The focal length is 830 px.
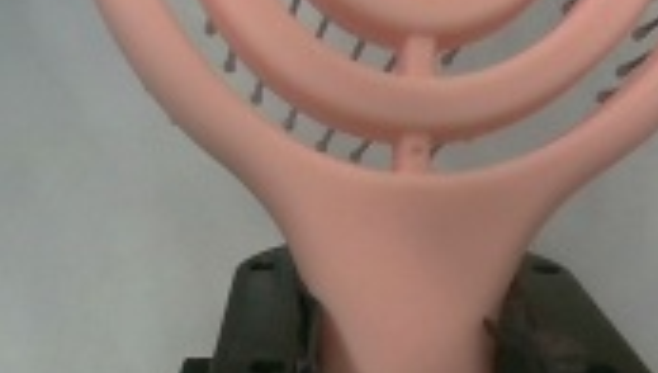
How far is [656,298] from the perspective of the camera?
0.168 meters

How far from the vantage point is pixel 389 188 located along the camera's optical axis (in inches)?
2.92

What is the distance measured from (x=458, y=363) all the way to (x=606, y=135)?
0.025 metres

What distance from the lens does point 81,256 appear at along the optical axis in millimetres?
168

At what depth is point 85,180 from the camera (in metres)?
0.176

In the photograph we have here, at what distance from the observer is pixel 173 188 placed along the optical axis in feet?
0.578

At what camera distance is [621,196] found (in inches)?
7.05

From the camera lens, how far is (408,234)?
0.244ft

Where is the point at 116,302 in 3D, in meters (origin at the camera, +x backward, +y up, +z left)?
(-0.163, -0.023, 0.043)

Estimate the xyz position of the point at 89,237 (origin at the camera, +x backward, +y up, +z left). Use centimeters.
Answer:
(-17.0, -1.1, 5.0)

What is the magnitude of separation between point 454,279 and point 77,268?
0.111 metres

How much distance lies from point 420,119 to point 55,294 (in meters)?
0.114

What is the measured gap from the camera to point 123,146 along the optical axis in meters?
0.181

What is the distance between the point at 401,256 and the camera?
7.4 cm

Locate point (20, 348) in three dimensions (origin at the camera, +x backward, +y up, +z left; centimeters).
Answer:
(-15.8, -3.2, 6.0)
